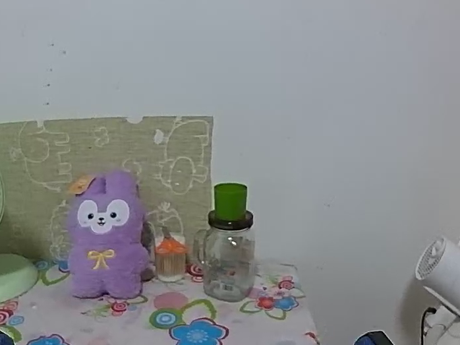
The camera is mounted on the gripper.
From the image, estimate how long the purple plush toy at column 107, row 259 really is.
215 millimetres

Can the hand, opened 90 millimetres, get around the purple plush toy at column 107, row 259? Return a boolean.
false

